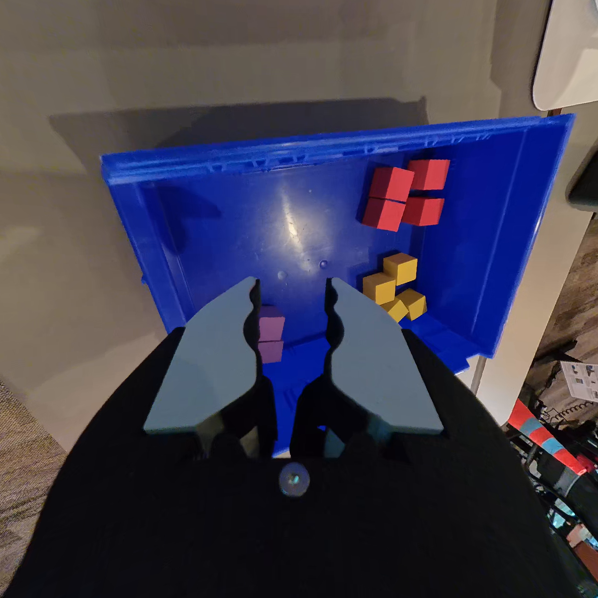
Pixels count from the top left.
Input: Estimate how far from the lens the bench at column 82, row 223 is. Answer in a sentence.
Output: From where the picture was taken, the bench at column 82, row 223 is about 18.2 cm away.
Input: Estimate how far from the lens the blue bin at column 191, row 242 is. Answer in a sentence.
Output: From where the picture was taken, the blue bin at column 191, row 242 is about 21.3 cm away.
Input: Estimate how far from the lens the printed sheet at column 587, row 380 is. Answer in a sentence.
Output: From where the picture was taken, the printed sheet at column 587, row 380 is about 196.5 cm away.
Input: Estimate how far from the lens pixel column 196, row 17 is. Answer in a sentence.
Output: From where the picture was taken, pixel column 196, row 17 is about 16.3 cm away.
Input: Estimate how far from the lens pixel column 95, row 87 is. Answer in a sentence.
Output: From where the picture was taken, pixel column 95, row 87 is about 15.8 cm away.
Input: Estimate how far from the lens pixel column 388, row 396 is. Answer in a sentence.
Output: From where the picture was taken, pixel column 388, row 396 is about 7.1 cm away.
